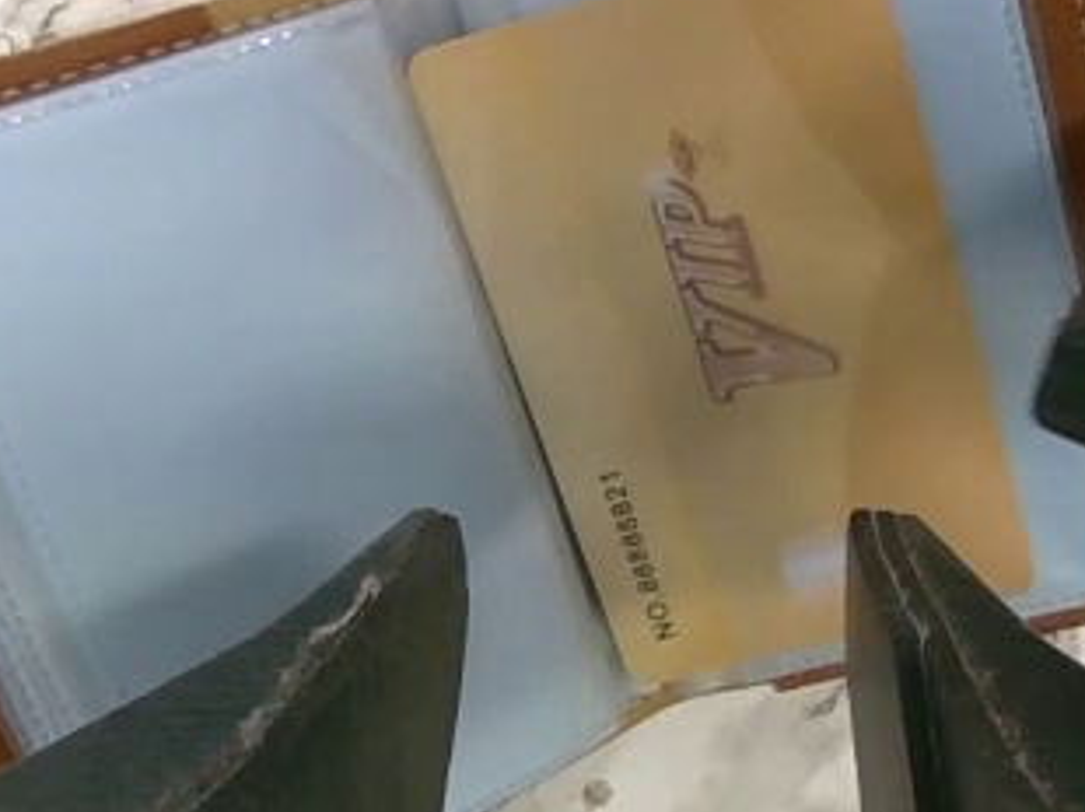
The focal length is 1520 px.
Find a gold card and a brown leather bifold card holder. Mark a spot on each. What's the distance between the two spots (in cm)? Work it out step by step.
Gold card: pixel (673, 127), depth ≈ 16.9 cm
Brown leather bifold card holder: pixel (96, 344), depth ≈ 15.3 cm
Offset in the image plane ≈ 6.3 cm
Depth offset = 16.9 − 15.3 = 1.6 cm
Total distance = √(offset in the image plane² + depth offset²) = √(6.3² + 1.6²) = 6.5 cm
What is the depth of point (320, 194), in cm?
16.2
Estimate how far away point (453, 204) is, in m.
0.170
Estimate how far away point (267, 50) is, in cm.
15.7
